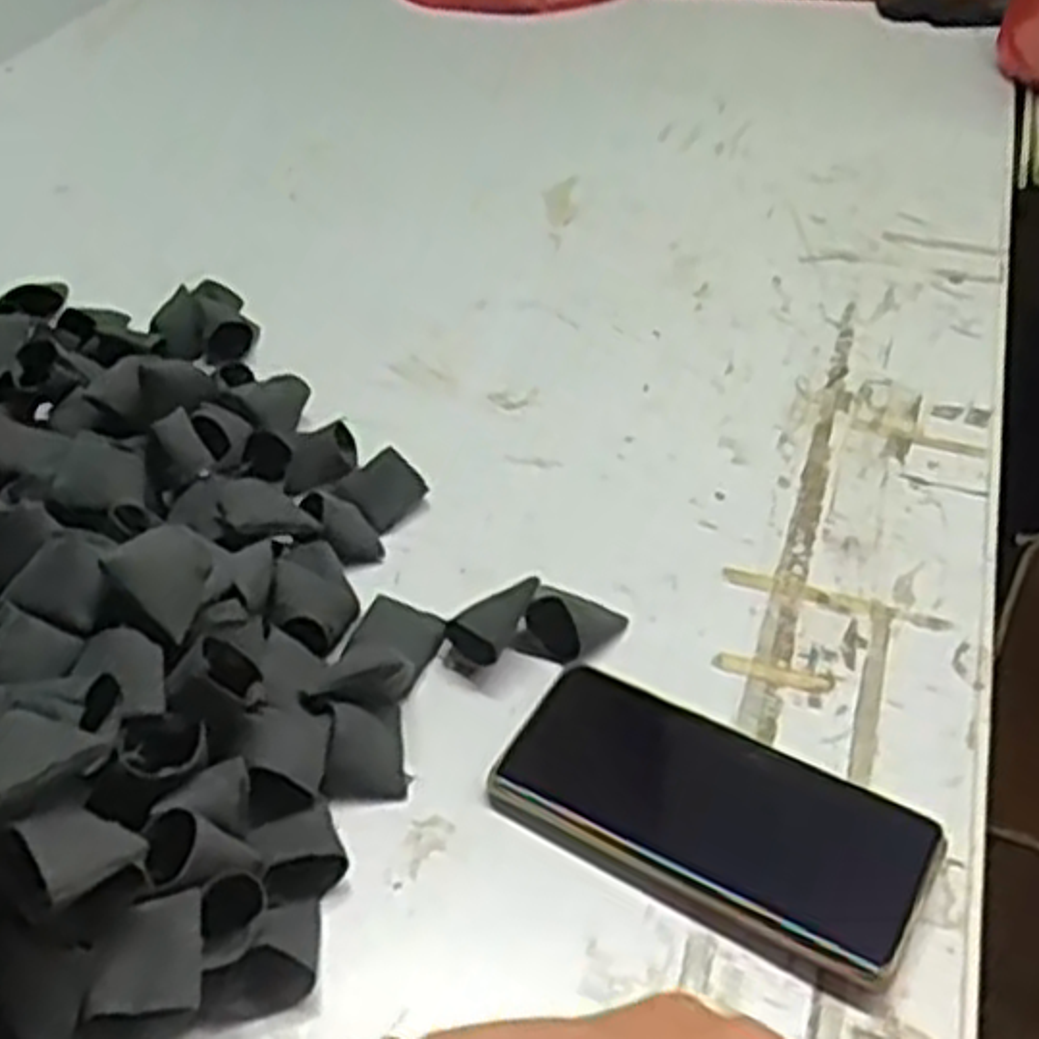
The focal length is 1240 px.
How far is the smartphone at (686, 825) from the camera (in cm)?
48.3
